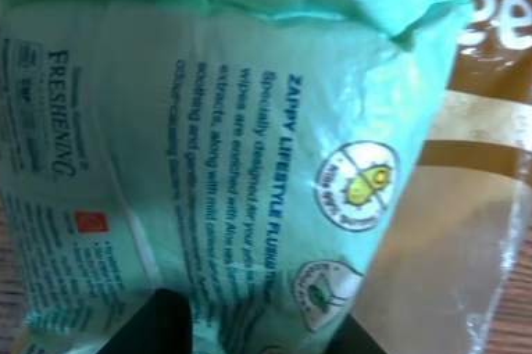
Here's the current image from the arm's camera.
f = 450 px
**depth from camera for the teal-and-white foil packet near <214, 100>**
I'd estimate 73mm.

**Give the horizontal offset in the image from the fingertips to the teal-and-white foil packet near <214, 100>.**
It's 4mm left.

